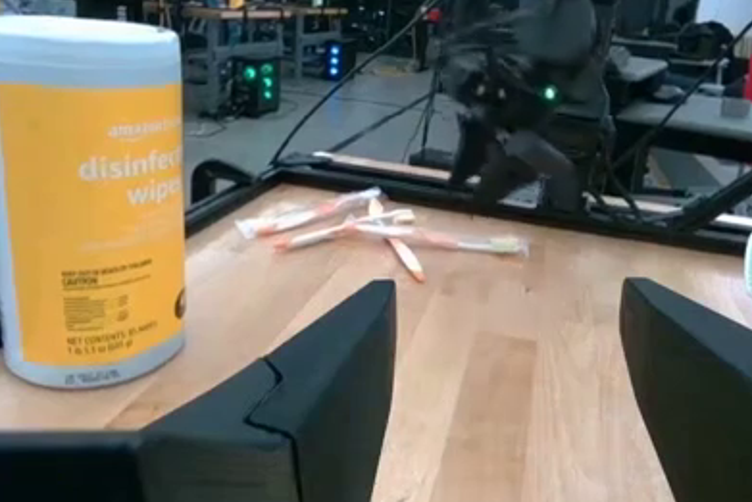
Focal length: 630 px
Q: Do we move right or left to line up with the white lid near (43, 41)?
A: Going by the photo, left.
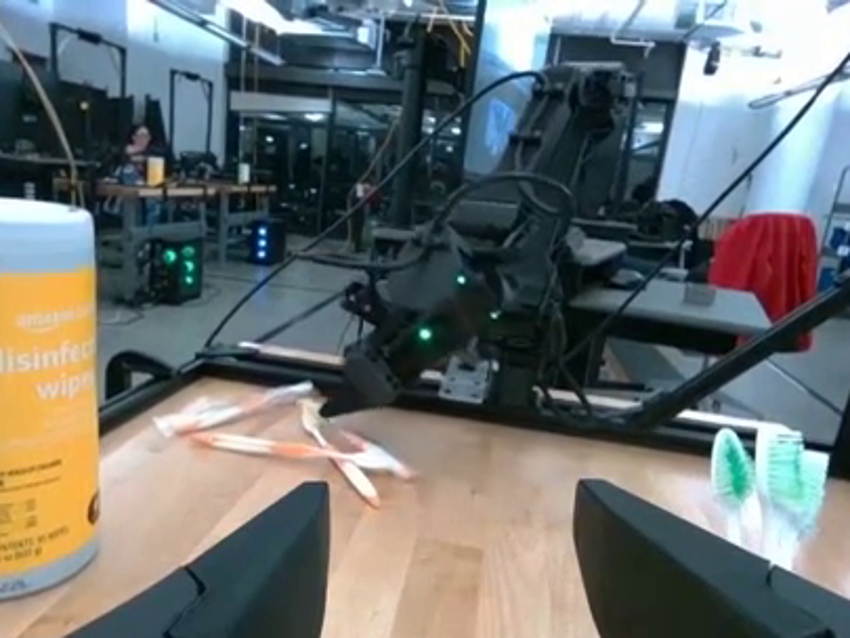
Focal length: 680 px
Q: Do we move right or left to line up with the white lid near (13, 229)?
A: Going by the photo, left.
